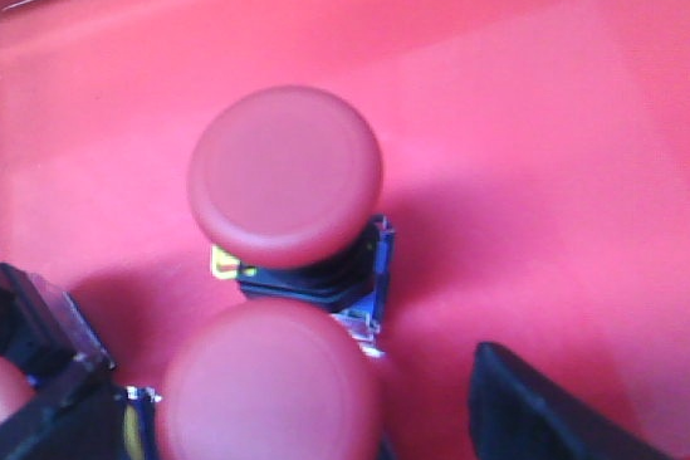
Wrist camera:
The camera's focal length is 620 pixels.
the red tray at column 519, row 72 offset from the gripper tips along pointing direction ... 11.1 centimeters
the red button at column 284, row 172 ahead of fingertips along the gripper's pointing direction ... 1.6 centimeters
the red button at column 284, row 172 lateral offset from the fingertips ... 0.4 centimeters left
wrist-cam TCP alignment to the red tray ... 7.2 centimeters right and 4.7 centimeters up
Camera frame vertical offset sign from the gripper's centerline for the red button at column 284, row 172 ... up
